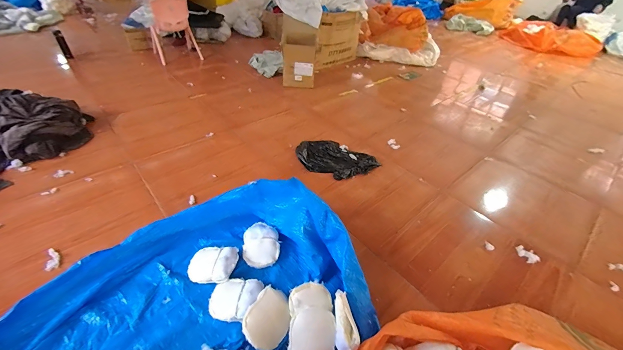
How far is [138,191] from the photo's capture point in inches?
53.93

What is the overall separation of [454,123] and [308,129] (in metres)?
1.18

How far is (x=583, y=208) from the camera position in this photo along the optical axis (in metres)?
1.46

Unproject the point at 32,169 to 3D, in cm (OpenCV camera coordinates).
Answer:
(-154.8, -3.0, 150.7)

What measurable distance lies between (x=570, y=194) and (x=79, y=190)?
8.669 ft

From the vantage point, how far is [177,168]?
5.027ft

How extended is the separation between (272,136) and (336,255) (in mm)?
1064

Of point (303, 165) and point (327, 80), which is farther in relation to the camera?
point (327, 80)

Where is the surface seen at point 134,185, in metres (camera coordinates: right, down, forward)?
(-0.925, 0.054, 1.421)

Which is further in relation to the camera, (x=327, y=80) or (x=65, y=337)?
(x=327, y=80)

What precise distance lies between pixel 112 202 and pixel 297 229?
0.94 metres

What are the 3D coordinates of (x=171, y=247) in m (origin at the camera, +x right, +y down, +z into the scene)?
(-0.596, 0.309, 1.153)

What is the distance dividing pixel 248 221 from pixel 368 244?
562 millimetres

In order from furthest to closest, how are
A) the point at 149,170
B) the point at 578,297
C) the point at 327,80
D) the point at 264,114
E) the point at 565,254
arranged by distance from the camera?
the point at 327,80 → the point at 264,114 → the point at 149,170 → the point at 565,254 → the point at 578,297

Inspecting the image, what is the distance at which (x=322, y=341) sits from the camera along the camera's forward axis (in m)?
0.83

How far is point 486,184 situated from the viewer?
1.73 m

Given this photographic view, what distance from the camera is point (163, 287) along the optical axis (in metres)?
1.00

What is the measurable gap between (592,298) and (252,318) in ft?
4.30

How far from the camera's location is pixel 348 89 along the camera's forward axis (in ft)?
8.35

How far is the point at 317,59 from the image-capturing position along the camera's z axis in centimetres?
272.5

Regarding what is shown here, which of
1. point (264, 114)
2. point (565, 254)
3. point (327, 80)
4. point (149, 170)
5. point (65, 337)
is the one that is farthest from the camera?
point (327, 80)

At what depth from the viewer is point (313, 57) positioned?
2436 mm

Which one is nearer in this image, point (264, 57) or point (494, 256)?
point (494, 256)
